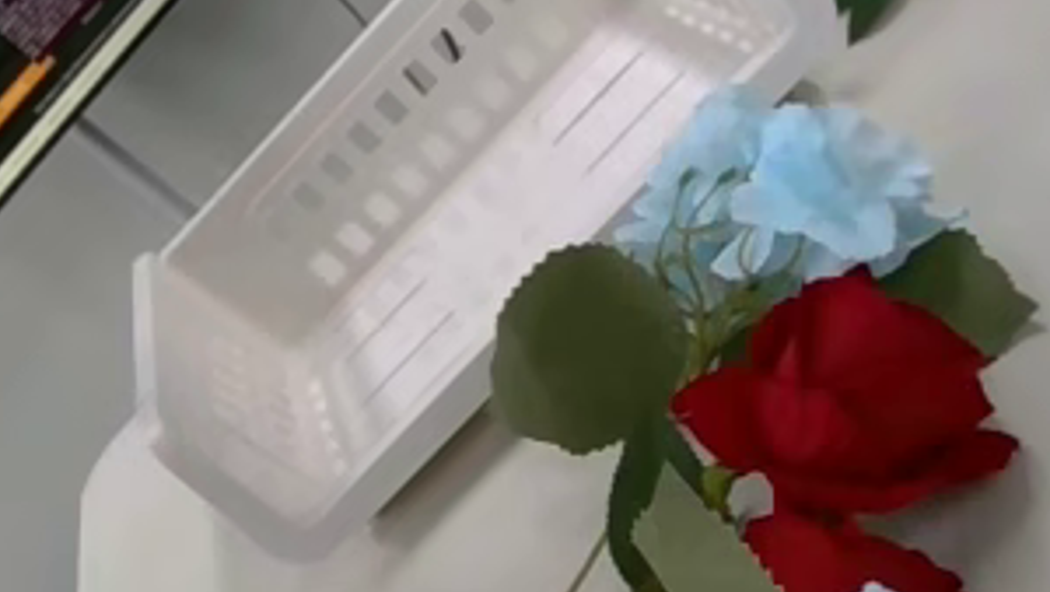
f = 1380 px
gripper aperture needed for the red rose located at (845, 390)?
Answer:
Probably around 6.9 cm.
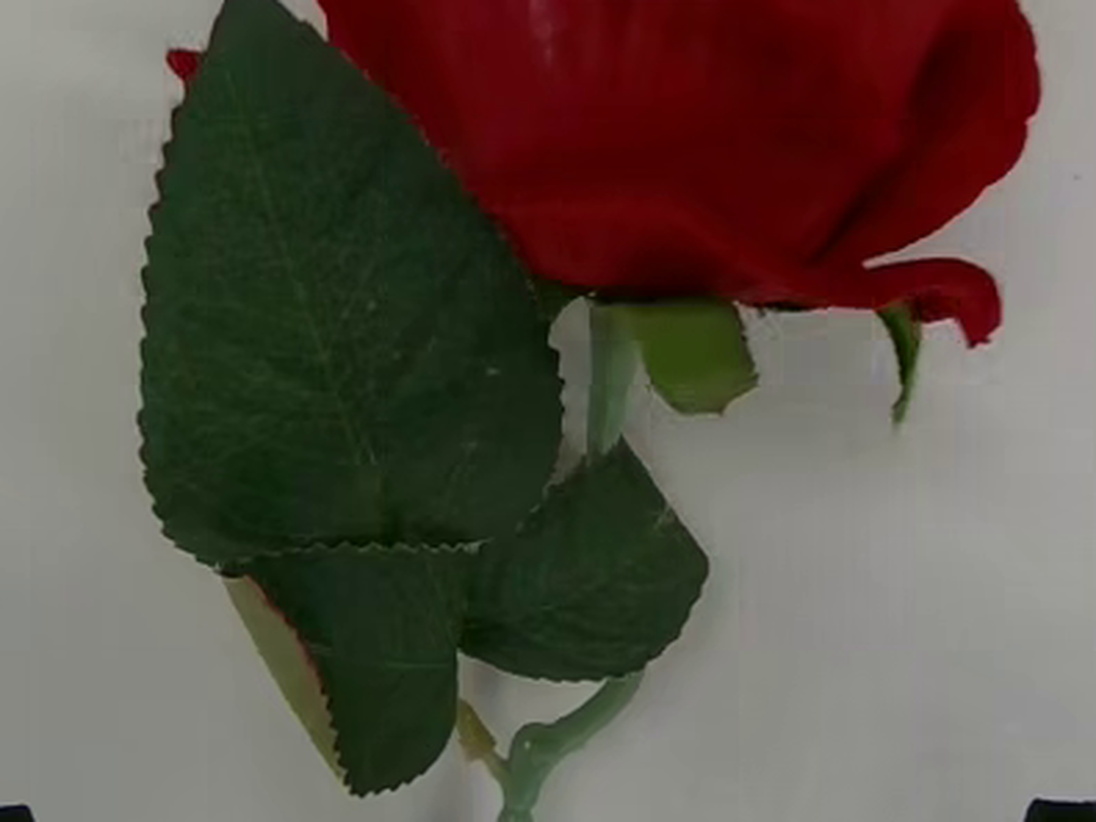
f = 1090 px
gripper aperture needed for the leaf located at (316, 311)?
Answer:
Probably around 3.4 cm.
